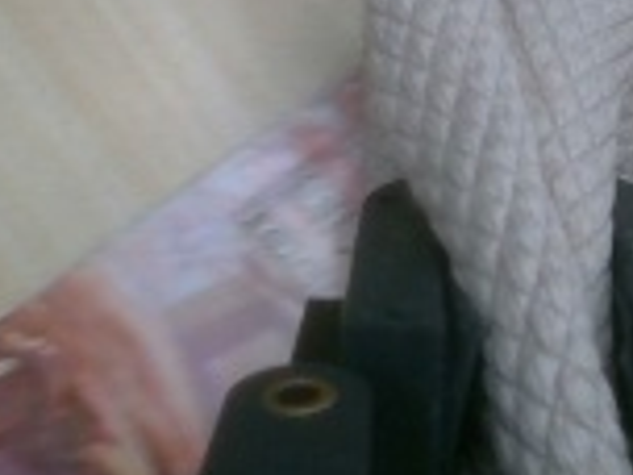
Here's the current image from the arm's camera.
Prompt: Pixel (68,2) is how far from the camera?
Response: Around 144 millimeters

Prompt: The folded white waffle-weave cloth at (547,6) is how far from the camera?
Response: Around 87 millimeters

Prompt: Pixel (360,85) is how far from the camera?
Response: Around 129 millimeters

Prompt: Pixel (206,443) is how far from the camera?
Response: Around 109 millimeters

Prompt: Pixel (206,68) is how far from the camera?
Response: Around 138 millimeters

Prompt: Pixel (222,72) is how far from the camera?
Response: Around 138 millimeters

